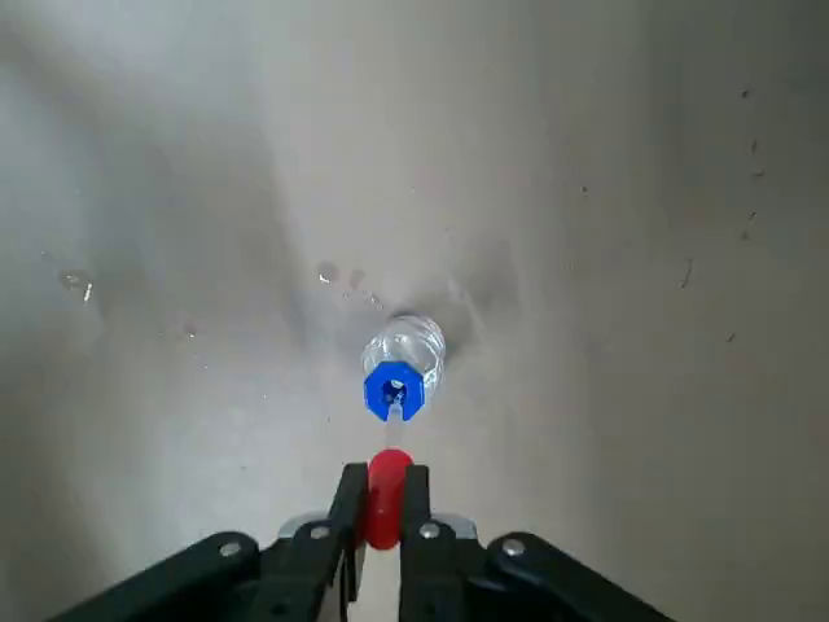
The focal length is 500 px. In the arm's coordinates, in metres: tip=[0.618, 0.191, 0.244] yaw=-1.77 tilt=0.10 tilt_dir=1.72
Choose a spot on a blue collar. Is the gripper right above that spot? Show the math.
Blue collar: at (395, 385)
Where the gripper would land: (427, 361)
Gap right in the image ≈ -0.018 m
Gap up in the image ≈ -0.009 m
Image right, in the arm's axes = (cos(yaw), sin(yaw)) = (cos(-1.77), sin(-1.77)) = (-0.198, -0.980)
Image up, in the arm's axes = (-sin(yaw), cos(yaw)) = (0.980, -0.198)
Move = gap right · image right + gap up · image up = -0.018 · (-0.198, -0.980) + (-0.009) · (0.980, -0.198) = (-0.005, 0.019) m
Target = tip + move = (0.618, 0.191) + (-0.005, 0.019) = (0.613, 0.210) m
Distance to move = √((-0.005)² + 0.019²) = 0.01965 m
Lined up (within 0.02 m)? 0.01965 < 0.02, so yes
